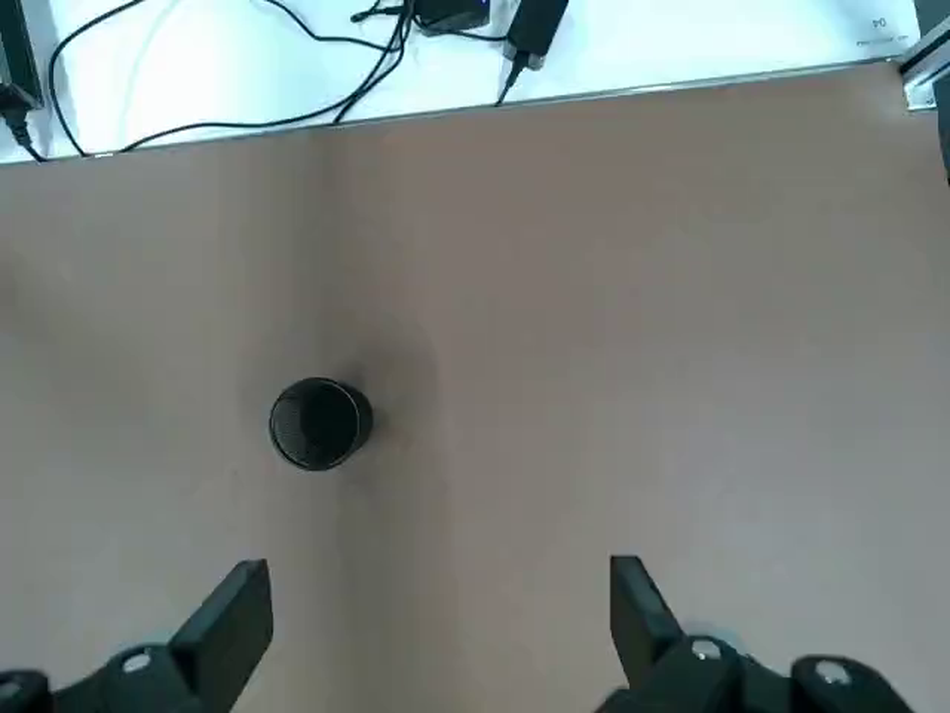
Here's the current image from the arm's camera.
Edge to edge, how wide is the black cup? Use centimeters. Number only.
10
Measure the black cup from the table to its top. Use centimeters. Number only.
8
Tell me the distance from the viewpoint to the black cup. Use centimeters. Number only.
63
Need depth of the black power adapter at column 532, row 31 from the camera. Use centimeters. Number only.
66
